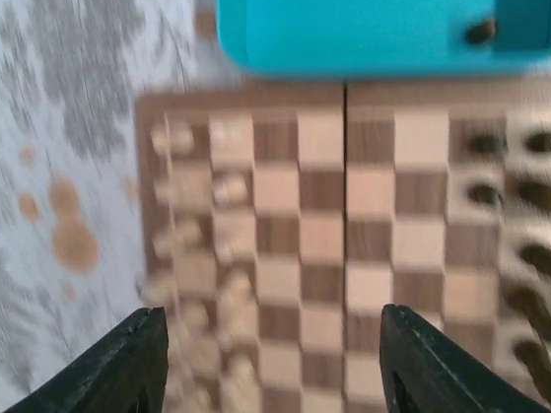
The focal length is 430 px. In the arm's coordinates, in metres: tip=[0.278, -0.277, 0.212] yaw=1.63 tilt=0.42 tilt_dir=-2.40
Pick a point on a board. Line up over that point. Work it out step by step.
Board: pixel (315, 223)
Where the gripper would land: (350, 199)
Gap right in the image ~ -0.022 m
Gap up in the image ~ -0.017 m
Image right, in the arm's axes = (cos(yaw), sin(yaw)) = (cos(1.63), sin(1.63)) = (-0.059, 0.998)
Image up, in the arm's axes = (-sin(yaw), cos(yaw)) = (-0.998, -0.059)
Move = gap right * image right + gap up * image up = -0.022 * (-0.059, 0.998) + (-0.017) * (-0.998, -0.059) = (0.018, -0.021) m
Target = tip + move = (0.278, -0.277) + (0.018, -0.021) = (0.296, -0.298) m
Distance to move = sqrt(0.018**2 + (-0.021)**2) = 0.028 m
Already lined up (within 0.02 m)? 0.028 >= 0.02, so no
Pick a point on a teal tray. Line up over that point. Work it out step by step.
Teal tray: pixel (339, 8)
Where the gripper would land: (350, 199)
Gap right in the image ~ -0.010 m
Gap up in the image ~ 0.121 m
Image right, in the arm's axes = (cos(yaw), sin(yaw)) = (cos(1.63), sin(1.63)) = (-0.059, 0.998)
Image up, in the arm's axes = (-sin(yaw), cos(yaw)) = (-0.998, -0.059)
Move = gap right * image right + gap up * image up = -0.010 * (-0.059, 0.998) + 0.121 * (-0.998, -0.059) = (-0.120, -0.017) m
Target = tip + move = (0.278, -0.277) + (-0.120, -0.017) = (0.158, -0.294) m
Distance to move = sqrt((-0.120)**2 + (-0.017)**2) = 0.121 m
Already lined up (within 0.02 m)? 0.121 >= 0.02, so no
